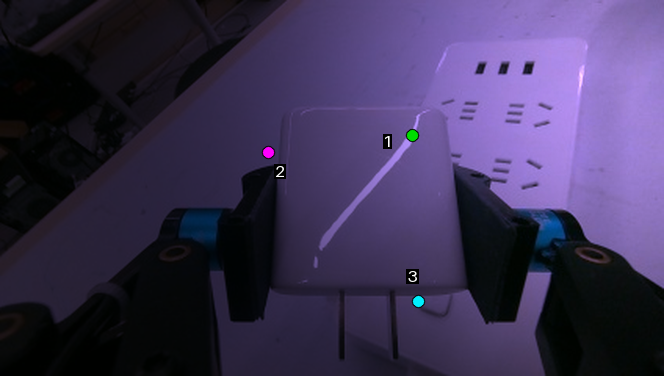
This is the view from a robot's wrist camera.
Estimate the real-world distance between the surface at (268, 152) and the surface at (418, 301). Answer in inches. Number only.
7.4
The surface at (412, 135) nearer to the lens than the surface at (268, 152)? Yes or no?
yes
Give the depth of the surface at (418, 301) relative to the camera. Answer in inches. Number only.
5.9
